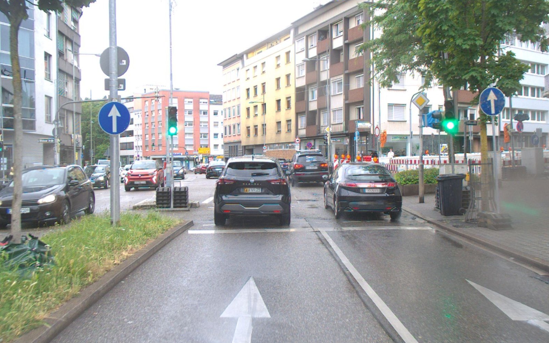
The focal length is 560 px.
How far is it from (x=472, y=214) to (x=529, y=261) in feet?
15.3

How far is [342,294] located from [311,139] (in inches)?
2348

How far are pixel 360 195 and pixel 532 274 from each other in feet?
21.1

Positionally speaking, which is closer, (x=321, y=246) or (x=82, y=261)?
(x=82, y=261)

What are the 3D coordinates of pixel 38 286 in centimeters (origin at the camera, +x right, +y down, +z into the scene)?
(-240, 111, 560)

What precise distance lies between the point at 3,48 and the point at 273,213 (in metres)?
29.2

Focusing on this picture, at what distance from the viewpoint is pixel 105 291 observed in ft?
20.3

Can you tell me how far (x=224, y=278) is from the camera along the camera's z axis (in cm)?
724

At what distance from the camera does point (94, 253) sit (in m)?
7.08

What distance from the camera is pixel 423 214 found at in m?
15.3

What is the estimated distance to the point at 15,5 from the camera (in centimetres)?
609

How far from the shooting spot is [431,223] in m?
13.7

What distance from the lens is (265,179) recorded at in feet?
40.7

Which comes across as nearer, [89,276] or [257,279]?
[89,276]

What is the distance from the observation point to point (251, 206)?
12366 millimetres

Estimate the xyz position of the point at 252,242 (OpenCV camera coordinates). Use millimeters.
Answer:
(-427, 1301, 10746)

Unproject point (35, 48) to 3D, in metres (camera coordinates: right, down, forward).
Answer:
(-16.42, -8.07, 37.67)

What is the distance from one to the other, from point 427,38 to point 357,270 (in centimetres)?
768

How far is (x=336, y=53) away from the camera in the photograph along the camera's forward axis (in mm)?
59676

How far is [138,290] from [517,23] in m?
10.3

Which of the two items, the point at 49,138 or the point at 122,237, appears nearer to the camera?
the point at 122,237

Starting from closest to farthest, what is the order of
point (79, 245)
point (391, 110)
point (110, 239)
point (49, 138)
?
point (79, 245) → point (110, 239) → point (49, 138) → point (391, 110)

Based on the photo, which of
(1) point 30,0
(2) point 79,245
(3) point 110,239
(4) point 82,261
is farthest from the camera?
(3) point 110,239
